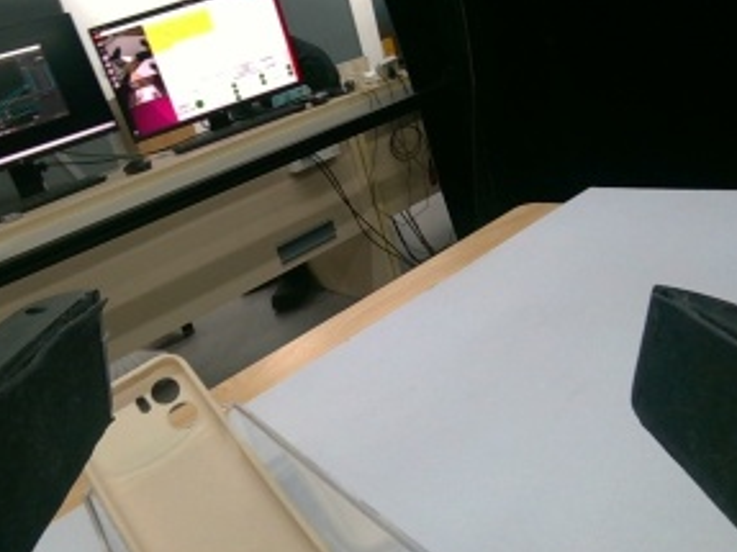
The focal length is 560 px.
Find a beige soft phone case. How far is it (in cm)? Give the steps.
Position in the image: (206, 522)
Opposite edges: (131, 548), (252, 457)
Size in the image = √((252 − 131)² + (548 − 457)²) = 151 px
Physical size ≈ 7.6 cm
Distance = focal length × physical size / size in the image = 560 × 7.6 / 151 = 28.2 cm
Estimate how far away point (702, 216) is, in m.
0.529
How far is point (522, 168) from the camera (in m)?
1.595
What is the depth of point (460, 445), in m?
0.355
